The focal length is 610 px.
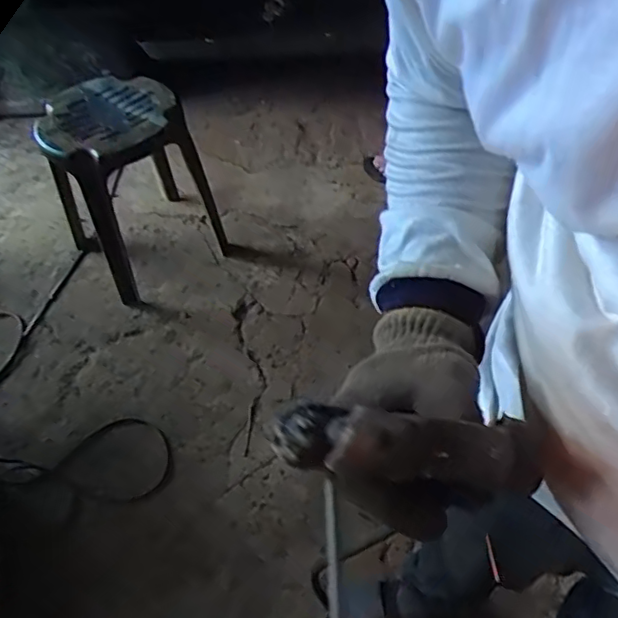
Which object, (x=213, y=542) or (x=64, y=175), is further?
(x=64, y=175)

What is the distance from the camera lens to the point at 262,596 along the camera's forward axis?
3.686ft

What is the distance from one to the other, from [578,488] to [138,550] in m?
1.013

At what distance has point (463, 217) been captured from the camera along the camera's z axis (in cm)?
38.2

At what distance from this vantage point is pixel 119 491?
47.46 inches

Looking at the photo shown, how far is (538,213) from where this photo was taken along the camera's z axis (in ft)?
1.046

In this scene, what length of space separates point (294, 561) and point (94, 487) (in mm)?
414

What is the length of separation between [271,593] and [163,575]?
20.2cm

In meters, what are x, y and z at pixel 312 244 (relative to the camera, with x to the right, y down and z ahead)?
(0.010, -0.178, 1.680)

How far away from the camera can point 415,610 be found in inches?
41.08

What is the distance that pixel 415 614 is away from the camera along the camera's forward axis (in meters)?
1.042

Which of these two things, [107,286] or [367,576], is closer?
[367,576]

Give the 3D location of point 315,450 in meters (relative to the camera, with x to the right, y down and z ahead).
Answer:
(0.002, 0.050, 0.214)

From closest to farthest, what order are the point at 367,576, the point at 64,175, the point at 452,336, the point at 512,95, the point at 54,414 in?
1. the point at 512,95
2. the point at 452,336
3. the point at 367,576
4. the point at 54,414
5. the point at 64,175

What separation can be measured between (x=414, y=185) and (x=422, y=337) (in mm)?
107

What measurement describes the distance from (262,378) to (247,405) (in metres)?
0.079

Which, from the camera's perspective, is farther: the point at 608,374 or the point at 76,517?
the point at 76,517

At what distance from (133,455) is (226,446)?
0.627 ft

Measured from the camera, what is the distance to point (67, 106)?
1.379 meters

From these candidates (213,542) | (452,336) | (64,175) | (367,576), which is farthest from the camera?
(64,175)

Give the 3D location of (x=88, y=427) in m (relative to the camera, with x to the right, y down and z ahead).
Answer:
(-0.483, 0.260, 1.331)

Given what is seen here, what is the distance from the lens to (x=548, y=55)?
0.713 ft

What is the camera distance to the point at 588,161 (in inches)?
8.73
